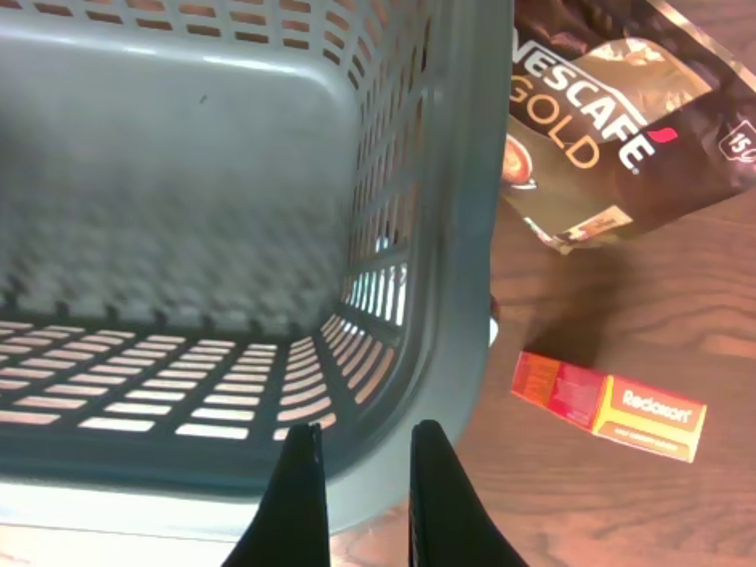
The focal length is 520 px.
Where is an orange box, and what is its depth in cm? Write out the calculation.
Pixel: (630, 414)
Endpoints: (598, 434), (616, 377)
Apparent size = √((616 - 598)² + (434 - 377)²) = 60 px
True size ≈ 3.6 cm
Distance from the camera = focal length · true size / apparent size = 520 · 3.6 / 60 = 31.2 cm
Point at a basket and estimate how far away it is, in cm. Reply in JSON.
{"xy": [184, 167], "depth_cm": 40.8}
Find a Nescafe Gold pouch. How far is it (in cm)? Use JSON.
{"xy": [651, 128], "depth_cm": 30.9}
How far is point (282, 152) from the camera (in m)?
0.41
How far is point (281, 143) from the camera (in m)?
0.41
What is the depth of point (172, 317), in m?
0.40
